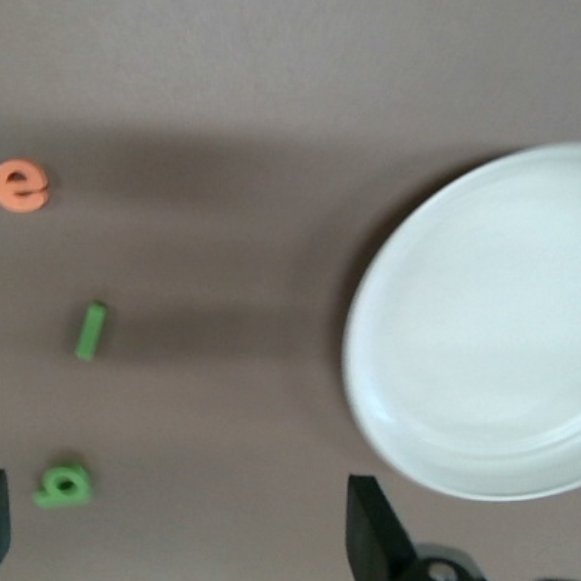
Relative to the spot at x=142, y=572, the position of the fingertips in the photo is higher.
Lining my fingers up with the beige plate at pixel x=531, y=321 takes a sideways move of 181 millimeters to the right.
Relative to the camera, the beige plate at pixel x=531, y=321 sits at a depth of 311 millimeters.
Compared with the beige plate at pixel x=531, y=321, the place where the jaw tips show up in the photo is lower.
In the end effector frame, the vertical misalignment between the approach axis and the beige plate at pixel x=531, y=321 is 18 millimeters up.
